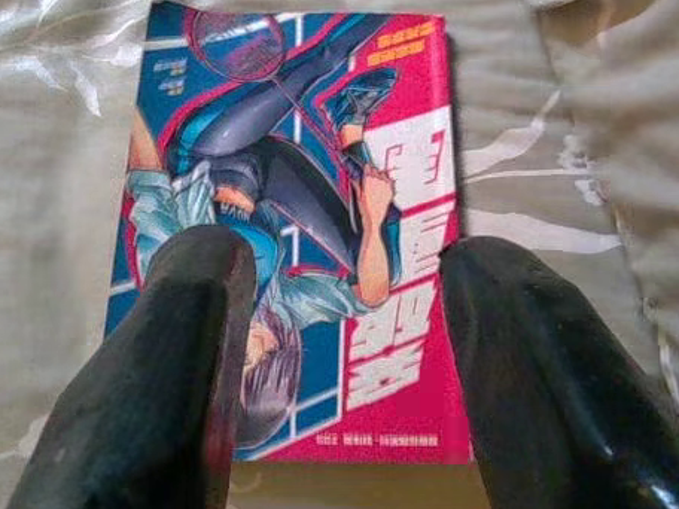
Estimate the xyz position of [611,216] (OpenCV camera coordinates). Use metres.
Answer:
(0.114, -0.016, 0.252)

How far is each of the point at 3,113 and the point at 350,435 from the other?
8.56 inches

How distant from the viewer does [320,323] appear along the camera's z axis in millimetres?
238

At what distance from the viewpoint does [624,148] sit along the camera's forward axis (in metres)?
0.232

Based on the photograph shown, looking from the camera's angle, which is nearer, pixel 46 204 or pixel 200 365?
pixel 200 365

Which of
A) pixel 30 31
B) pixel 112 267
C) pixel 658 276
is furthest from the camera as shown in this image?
pixel 30 31

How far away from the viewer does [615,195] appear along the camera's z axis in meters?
0.240

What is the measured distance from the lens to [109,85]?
11.03 inches

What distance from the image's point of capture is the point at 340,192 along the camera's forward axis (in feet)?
0.832

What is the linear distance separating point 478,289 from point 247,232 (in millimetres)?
168

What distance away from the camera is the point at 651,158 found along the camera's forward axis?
0.221m

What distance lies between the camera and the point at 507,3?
0.945 feet

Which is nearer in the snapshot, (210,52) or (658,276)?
(658,276)

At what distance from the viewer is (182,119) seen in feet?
0.851

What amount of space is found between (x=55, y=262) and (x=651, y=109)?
24.7 cm

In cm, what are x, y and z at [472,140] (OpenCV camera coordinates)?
(6.0, -5.2, 27.1)

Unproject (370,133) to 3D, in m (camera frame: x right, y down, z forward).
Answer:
(0.013, -0.054, 0.263)

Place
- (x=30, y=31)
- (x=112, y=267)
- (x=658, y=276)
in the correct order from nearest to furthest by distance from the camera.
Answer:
(x=658, y=276)
(x=112, y=267)
(x=30, y=31)

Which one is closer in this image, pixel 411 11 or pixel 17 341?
pixel 17 341

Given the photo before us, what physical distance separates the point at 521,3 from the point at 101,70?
0.208 meters

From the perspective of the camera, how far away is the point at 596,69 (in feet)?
0.787

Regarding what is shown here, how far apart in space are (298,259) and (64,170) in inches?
4.67

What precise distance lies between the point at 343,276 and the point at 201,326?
178 millimetres
